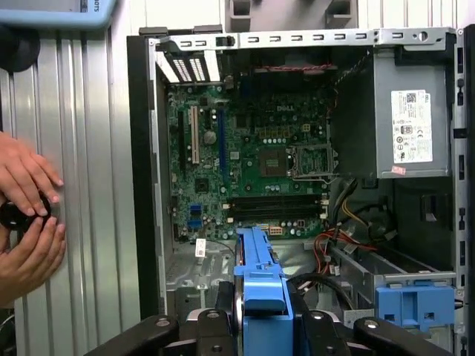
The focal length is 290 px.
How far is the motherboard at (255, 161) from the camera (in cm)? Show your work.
Actual span ~ 25.1 cm
Edges: (171, 163), (337, 160)
Apparent span = sqrt((337 - 171)**2 + (163 - 160)**2) = 166 px
Distance = focal length * actual span / apparent span = 290 * 25.1 / 166 = 43.8 cm
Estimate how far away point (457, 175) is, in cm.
30.6
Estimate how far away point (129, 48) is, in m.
0.294
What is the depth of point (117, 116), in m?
0.469
